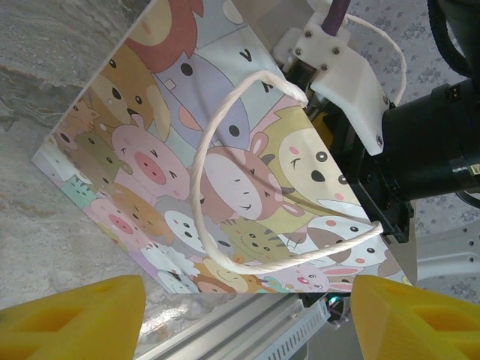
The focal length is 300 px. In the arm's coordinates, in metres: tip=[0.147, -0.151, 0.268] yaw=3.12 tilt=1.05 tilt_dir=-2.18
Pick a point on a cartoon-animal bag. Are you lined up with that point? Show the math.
Cartoon-animal bag: at (277, 200)
Where the gripper would land if lowered vertically: (51, 288)
Error right in the picture ≈ 0.059 m
Error up in the picture ≈ 0.050 m
Picture right, in the arm's axes = (cos(yaw), sin(yaw)) = (cos(3.12), sin(3.12)) = (-1.000, 0.022)
Picture up, in the arm's axes = (-sin(yaw), cos(yaw)) = (-0.022, -1.000)
Move = error right × picture right + error up × picture up = 0.059 × (-1.000, 0.022) + 0.050 × (-0.022, -1.000) = (-0.060, -0.049) m
Goal = tip + move = (0.147, -0.151) + (-0.060, -0.049) = (0.087, -0.200) m
Length of the move = √((-0.060)² + (-0.049)²) = 0.077 m
Lined up (within 0.02 m)? 0.077 ≥ 0.02, so no
